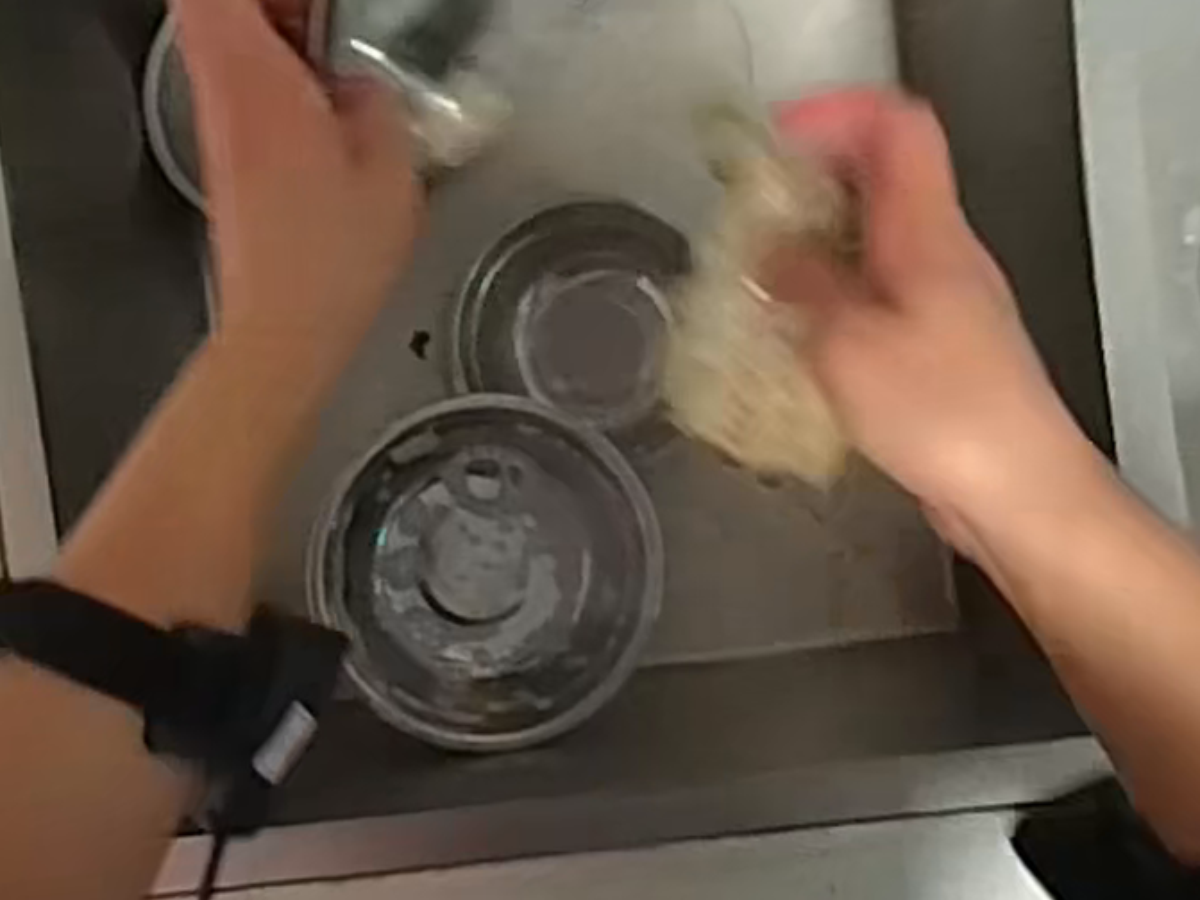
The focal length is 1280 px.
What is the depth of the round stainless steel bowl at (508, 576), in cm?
56.9
